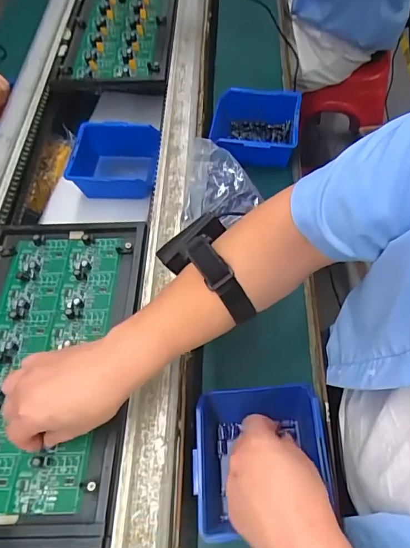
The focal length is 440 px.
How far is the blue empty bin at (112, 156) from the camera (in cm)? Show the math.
Endpoints: (67, 163), (157, 163)
Physical span ≈ 14.5 cm
Span in the image = 157 - 67 = 90 px
Depth = focal length · physical span / span in the image = 440 · 14.5 / 90 = 70.9 cm
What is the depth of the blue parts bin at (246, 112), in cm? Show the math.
Endpoints: (210, 128), (298, 128)
Physical span ≈ 13.6 cm
Span in the image = 298 - 210 = 88 px
Depth = focal length · physical span / span in the image = 440 · 13.6 / 88 = 68.0 cm
